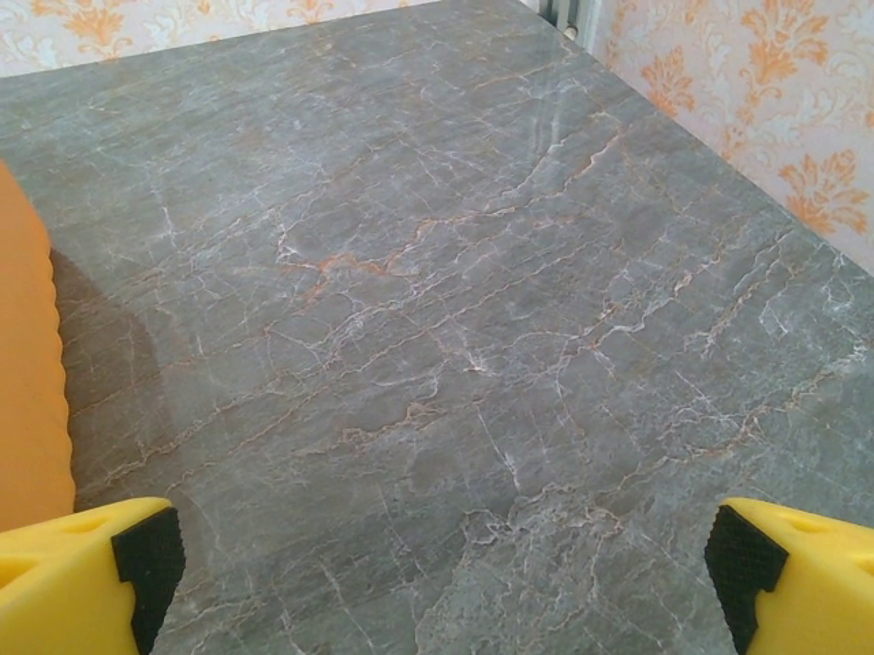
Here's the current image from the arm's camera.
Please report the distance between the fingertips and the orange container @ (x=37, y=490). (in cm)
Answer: around 12 cm
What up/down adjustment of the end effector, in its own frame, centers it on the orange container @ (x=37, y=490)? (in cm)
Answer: down 3 cm
